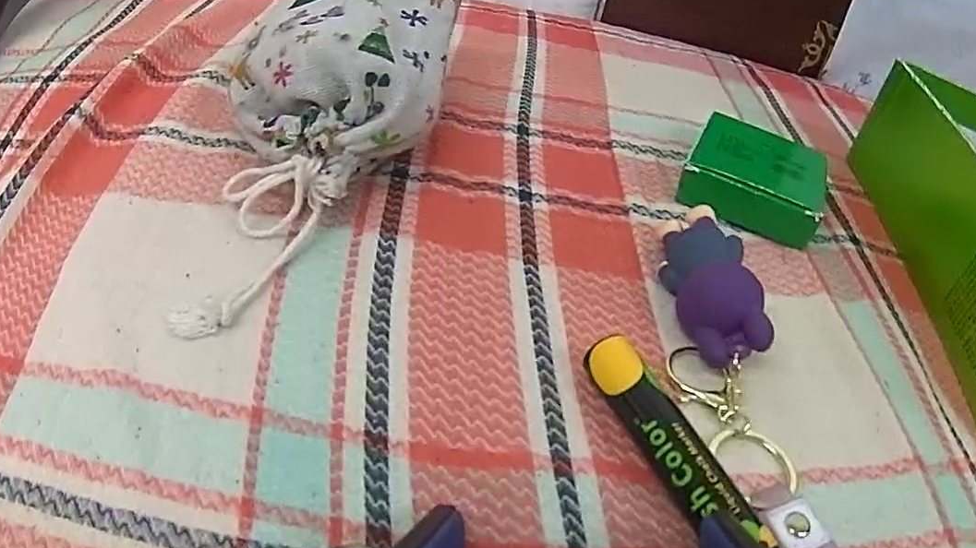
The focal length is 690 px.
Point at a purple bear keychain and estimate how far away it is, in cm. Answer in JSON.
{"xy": [716, 296], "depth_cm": 21.4}
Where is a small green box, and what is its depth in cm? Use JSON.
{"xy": [763, 184], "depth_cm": 26.6}
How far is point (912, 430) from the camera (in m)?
0.217
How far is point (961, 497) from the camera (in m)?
0.202
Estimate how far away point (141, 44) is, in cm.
27.0
